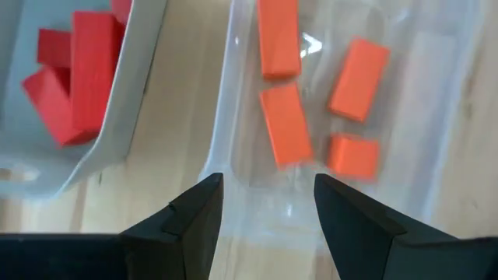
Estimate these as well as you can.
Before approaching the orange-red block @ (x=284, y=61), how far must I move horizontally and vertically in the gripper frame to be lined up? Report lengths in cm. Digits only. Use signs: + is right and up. [1.4, 4.8]
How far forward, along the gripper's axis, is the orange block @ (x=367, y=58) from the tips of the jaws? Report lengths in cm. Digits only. 10.9
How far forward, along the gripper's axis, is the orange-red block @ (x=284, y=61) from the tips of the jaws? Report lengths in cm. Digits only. 10.0
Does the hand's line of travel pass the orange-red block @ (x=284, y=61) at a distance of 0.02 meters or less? no
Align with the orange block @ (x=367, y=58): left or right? right
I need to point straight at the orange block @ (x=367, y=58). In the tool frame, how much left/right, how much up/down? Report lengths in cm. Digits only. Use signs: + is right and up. [8.0, 5.0]
